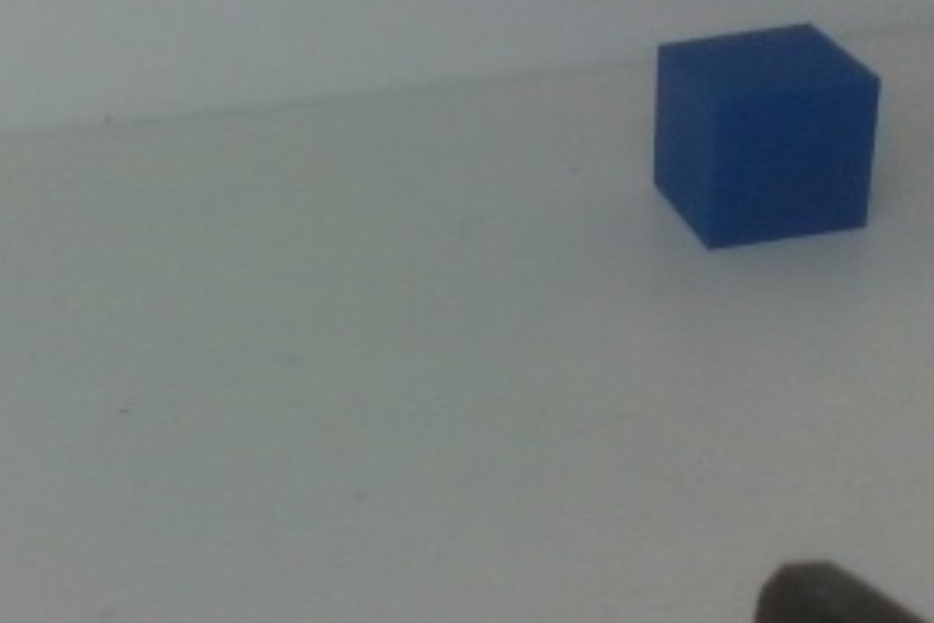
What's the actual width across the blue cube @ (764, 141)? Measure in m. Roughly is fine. About 0.07 m.
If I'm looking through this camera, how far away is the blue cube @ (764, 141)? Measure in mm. Around 488 mm.
